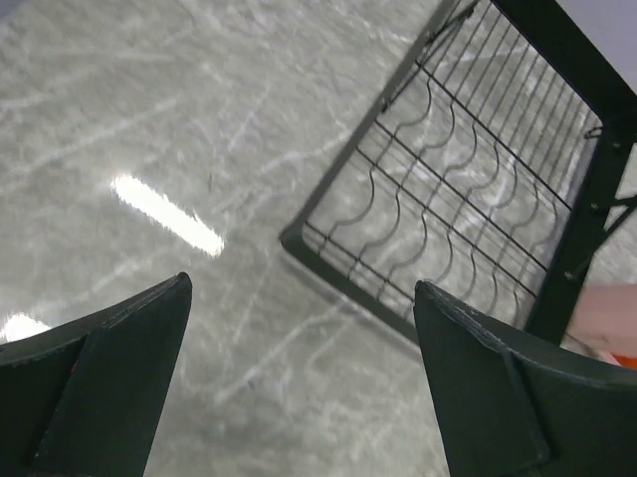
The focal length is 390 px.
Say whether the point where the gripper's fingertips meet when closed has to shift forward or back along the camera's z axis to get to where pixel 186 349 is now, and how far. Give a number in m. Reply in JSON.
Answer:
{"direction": "forward", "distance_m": 0.172}

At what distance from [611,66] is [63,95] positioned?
0.59 metres

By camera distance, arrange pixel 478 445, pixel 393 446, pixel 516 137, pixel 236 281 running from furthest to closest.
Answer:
1. pixel 516 137
2. pixel 393 446
3. pixel 236 281
4. pixel 478 445

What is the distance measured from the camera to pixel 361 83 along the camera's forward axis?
1.347 feet

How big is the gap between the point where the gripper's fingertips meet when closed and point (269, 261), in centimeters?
20.8

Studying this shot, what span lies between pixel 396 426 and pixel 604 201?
0.35 m

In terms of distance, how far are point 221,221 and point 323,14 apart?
0.803ft

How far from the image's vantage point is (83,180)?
0.31m

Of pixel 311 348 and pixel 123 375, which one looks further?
pixel 311 348

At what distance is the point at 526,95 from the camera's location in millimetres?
497

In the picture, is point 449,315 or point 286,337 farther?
point 286,337

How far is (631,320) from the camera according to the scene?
390mm

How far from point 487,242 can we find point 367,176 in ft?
0.55

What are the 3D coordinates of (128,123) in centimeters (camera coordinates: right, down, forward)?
(-15.7, -9.8, 32.3)

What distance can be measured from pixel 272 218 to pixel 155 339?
9.70 inches

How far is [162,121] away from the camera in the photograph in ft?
1.09

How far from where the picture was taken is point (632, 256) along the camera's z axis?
0.54 m

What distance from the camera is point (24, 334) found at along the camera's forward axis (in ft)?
0.93

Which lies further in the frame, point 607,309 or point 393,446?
point 607,309

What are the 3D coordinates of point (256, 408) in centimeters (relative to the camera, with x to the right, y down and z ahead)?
(-5.3, 14.6, 33.6)

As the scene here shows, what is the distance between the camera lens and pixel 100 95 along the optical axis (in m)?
0.32

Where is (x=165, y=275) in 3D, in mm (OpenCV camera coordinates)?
(-125, 29, 321)

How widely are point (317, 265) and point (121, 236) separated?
0.16 metres

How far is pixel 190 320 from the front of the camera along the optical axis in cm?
32.5

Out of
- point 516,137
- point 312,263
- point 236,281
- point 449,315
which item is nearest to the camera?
point 449,315

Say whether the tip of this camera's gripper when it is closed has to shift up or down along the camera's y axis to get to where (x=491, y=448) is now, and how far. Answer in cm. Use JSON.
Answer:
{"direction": "down", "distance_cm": 2.8}

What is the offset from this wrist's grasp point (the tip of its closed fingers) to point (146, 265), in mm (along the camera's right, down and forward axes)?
(-133, 3, 168)
